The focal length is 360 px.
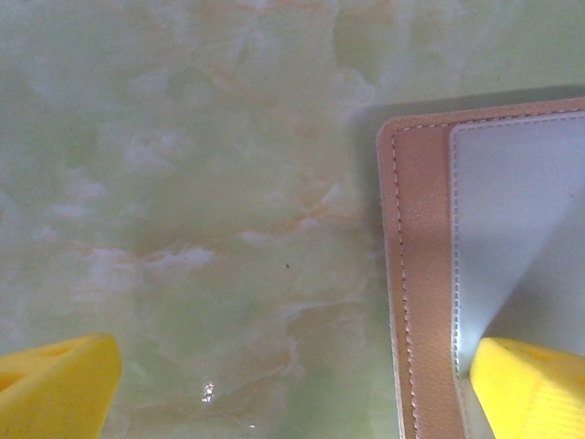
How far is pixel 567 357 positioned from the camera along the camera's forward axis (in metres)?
0.074

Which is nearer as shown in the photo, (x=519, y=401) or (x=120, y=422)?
(x=519, y=401)

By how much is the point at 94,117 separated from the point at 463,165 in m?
0.098

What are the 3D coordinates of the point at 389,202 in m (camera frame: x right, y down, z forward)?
(0.025, -0.004, 0.091)

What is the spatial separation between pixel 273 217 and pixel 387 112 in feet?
0.134

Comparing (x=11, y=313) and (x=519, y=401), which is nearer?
(x=519, y=401)

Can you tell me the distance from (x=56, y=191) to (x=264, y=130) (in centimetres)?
6.1

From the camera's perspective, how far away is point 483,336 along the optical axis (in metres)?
0.091

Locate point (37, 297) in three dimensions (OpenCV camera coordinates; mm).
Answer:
(-72, 22, 100)

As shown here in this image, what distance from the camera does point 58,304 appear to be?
0.100 metres

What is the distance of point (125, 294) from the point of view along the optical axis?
0.099 m

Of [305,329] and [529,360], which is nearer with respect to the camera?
[529,360]

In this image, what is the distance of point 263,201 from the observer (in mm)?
97

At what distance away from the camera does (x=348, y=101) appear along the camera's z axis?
0.095 m

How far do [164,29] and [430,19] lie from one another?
0.233 feet

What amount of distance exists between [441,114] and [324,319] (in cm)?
6.2

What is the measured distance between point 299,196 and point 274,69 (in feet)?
0.114

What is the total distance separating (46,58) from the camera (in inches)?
3.87

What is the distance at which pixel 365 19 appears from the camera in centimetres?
9.5

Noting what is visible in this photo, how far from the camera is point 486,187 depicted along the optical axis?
88 mm

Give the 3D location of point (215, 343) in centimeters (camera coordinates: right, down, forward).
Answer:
(-2.1, 3.4, 9.9)
